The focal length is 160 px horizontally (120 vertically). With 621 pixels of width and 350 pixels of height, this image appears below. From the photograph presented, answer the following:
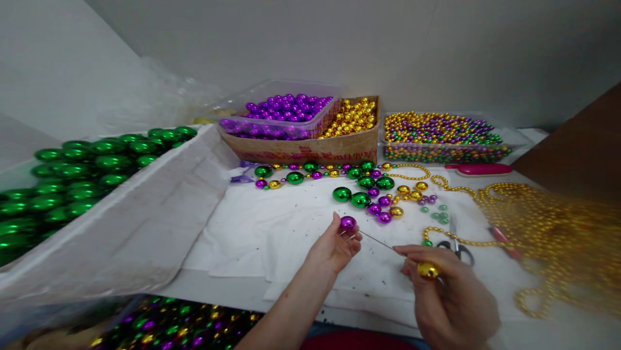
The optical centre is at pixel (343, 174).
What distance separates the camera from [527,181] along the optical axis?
1.591 feet

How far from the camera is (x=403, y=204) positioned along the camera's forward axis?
1.454 feet

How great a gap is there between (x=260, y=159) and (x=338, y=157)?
0.314m

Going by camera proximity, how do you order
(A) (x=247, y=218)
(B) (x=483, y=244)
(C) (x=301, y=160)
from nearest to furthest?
(B) (x=483, y=244) < (A) (x=247, y=218) < (C) (x=301, y=160)

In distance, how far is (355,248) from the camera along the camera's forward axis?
290mm

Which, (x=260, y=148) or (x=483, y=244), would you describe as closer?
(x=483, y=244)

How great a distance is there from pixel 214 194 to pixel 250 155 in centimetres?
21.8

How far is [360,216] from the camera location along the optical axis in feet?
1.380

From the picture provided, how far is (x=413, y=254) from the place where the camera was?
0.155 metres

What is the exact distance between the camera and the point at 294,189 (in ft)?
1.695

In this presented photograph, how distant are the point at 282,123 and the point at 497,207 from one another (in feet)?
2.079

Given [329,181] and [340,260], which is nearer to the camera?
[340,260]

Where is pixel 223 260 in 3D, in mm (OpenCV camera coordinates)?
(-267, 253, 347)

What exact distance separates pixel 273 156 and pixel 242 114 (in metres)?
0.365

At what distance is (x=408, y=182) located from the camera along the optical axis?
510 millimetres

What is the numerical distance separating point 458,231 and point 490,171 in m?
0.323

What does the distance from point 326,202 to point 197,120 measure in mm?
721

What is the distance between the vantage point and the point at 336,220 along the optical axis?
1.017ft

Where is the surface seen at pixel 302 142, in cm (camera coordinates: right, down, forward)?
(-11.8, -12.6, 45.4)

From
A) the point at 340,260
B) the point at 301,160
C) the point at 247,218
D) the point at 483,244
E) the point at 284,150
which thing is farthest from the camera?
the point at 301,160

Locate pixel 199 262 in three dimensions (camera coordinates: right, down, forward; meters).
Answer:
(-0.319, 0.259, 0.347)

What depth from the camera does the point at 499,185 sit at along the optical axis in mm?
480

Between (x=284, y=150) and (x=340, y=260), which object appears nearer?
(x=340, y=260)
